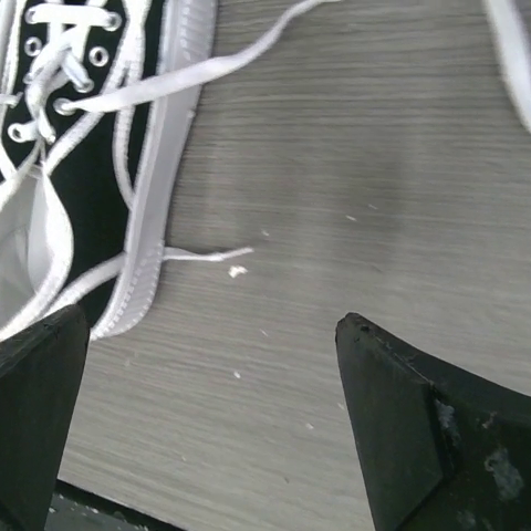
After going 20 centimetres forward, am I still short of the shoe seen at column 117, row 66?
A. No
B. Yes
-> A.
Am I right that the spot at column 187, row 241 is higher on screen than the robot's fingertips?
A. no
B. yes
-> B.
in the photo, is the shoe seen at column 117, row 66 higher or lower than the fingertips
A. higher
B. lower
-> A.
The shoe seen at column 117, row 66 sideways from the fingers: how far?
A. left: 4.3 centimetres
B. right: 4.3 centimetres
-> A.
